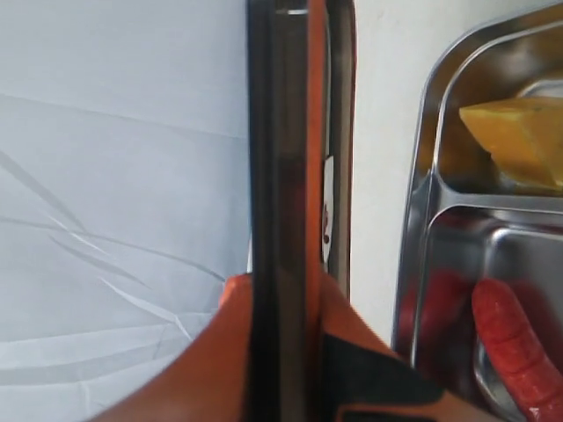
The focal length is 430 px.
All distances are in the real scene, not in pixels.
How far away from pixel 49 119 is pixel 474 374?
455mm

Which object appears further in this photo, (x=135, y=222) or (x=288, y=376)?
(x=135, y=222)

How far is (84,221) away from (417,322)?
38.4 cm

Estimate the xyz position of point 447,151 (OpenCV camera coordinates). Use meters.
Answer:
(0.095, -0.023, 0.247)

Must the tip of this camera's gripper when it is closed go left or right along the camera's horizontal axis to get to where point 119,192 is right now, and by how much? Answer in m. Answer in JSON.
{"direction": "left", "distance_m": 0.188}

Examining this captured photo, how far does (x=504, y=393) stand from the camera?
0.244 m

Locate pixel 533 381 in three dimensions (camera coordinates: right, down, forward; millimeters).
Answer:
(122, 91, 210)

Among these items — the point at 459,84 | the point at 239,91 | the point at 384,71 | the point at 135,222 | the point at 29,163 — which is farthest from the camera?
the point at 239,91

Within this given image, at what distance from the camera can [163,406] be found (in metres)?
0.061

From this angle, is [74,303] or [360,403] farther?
[74,303]

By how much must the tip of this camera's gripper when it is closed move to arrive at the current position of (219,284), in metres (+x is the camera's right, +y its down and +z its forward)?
(-0.082, 0.091, 0.455)

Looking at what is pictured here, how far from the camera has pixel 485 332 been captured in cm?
23.1

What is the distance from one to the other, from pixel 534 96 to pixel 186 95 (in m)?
0.403

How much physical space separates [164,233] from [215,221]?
0.069m

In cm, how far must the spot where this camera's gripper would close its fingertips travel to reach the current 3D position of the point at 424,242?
15.1

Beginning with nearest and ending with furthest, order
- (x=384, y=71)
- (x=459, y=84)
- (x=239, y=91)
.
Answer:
(x=459, y=84)
(x=384, y=71)
(x=239, y=91)

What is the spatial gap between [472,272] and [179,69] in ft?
1.375

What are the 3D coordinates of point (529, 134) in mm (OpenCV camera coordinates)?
(114, -26, 200)

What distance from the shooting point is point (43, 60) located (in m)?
0.461

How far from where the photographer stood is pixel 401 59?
0.356 metres

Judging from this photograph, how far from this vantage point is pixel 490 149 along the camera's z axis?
230 millimetres

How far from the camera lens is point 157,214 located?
529 mm

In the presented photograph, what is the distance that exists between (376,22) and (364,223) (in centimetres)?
18.1

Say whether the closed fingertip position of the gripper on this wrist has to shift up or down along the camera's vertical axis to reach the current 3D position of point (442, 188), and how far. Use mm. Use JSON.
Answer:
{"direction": "up", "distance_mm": 34}

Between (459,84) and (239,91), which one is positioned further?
(239,91)

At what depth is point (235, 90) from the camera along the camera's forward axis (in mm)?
582

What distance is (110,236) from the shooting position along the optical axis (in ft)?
1.645
